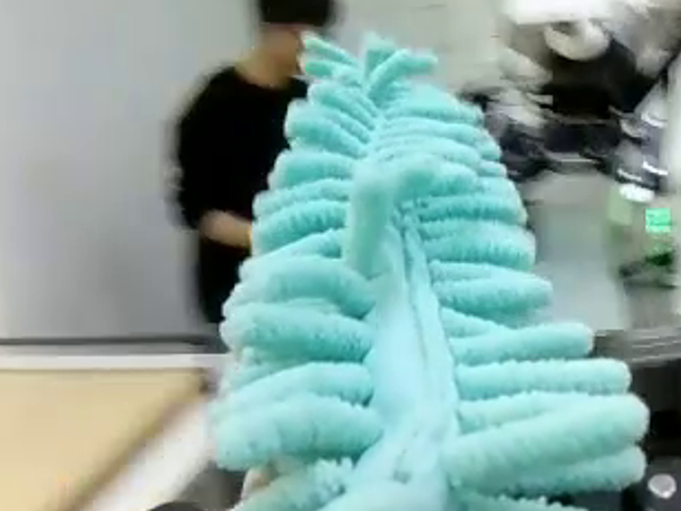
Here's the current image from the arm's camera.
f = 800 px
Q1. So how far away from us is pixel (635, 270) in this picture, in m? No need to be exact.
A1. around 2.08 meters

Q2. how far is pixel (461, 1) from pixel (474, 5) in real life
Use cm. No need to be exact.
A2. around 6 centimeters

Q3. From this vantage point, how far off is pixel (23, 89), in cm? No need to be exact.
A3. around 200 centimeters

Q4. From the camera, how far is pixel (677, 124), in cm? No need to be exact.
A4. around 160 centimeters

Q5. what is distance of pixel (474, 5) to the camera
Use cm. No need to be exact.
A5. around 315 centimeters

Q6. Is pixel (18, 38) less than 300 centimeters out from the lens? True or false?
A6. true

